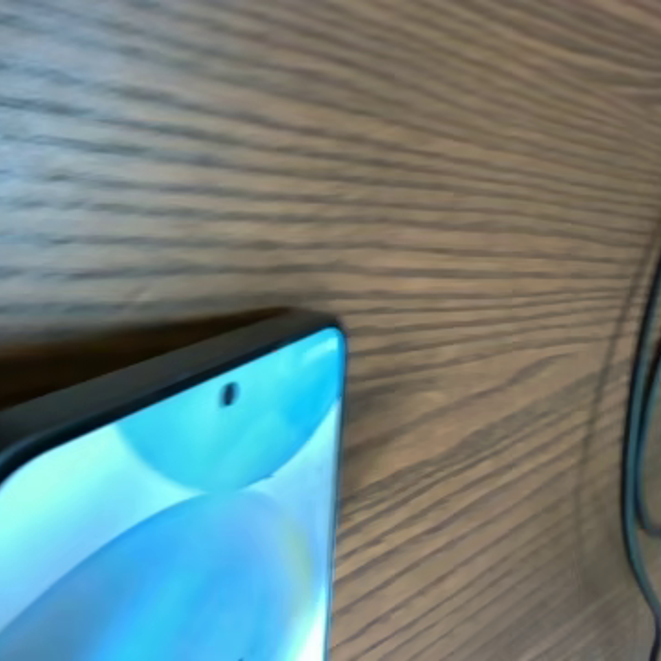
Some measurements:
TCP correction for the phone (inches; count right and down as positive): -1.3, -0.7
